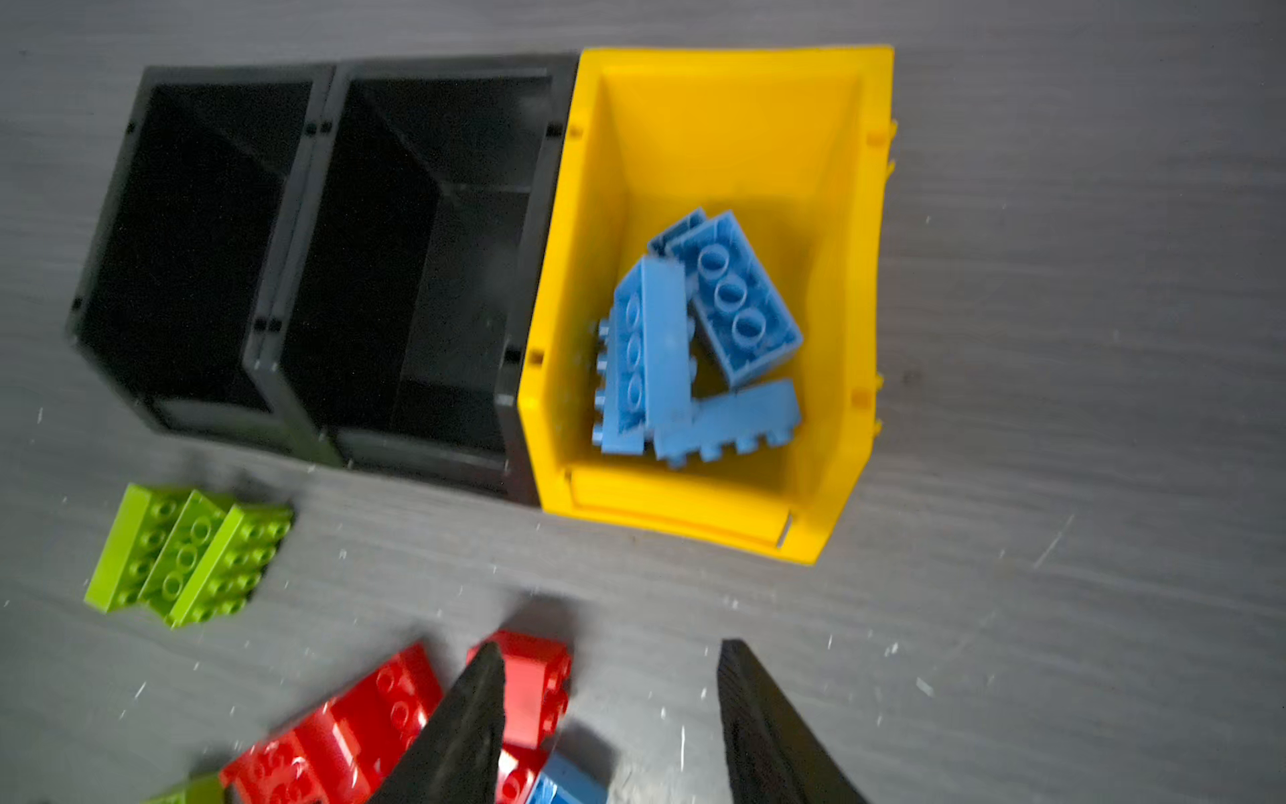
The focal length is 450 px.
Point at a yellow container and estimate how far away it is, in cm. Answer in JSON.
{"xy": [752, 132], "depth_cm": 20.1}
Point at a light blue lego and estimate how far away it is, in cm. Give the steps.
Location: (739, 417)
Edges: (653, 443), (798, 408)
Apparent size = sqrt((798 - 653)^2 + (443 - 408)^2) = 149 px
Real size ≈ 6.4 cm
Depth = focal length * real size / apparent size = 450 * 6.4 / 149 = 19.3 cm
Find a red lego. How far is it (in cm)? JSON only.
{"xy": [538, 660], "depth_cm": 20.3}
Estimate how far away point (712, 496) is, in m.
0.184
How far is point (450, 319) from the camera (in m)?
0.268
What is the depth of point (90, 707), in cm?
28.5
